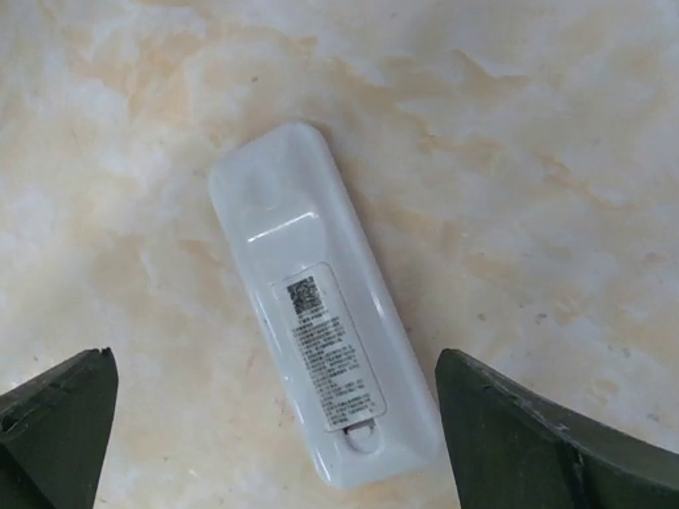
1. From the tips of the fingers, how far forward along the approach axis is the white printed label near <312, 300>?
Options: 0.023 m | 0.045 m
0.045 m
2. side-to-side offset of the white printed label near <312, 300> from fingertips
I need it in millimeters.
Right: 13 mm
